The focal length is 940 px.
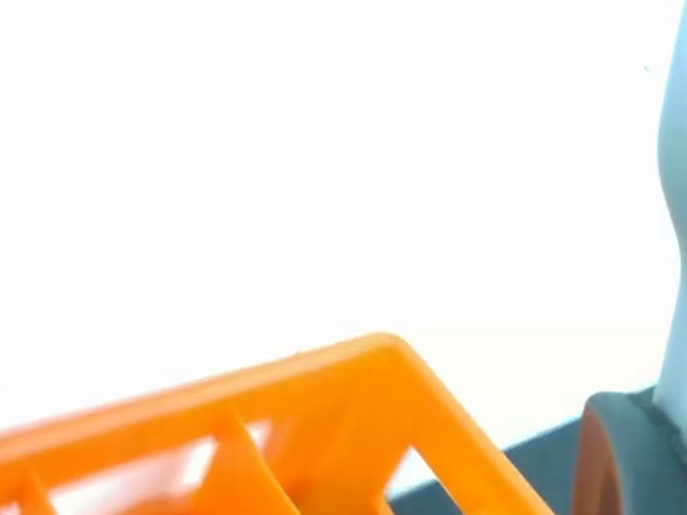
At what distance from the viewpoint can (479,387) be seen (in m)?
0.501

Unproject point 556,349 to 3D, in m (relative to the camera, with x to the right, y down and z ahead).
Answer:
(0.120, 0.052, 0.536)

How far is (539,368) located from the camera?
1.740 feet

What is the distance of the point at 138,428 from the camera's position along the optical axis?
28.4cm

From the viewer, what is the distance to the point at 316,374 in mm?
325

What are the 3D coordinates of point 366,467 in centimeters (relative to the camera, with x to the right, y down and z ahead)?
(0.9, 7.8, 35.3)

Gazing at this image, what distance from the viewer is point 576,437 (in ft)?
1.826

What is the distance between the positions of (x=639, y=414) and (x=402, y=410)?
24.3cm

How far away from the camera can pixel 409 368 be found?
0.343 m

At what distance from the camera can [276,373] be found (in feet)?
1.027

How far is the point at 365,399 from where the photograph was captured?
350mm

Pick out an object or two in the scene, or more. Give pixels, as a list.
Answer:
- holder [307, 468]

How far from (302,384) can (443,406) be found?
0.171 ft
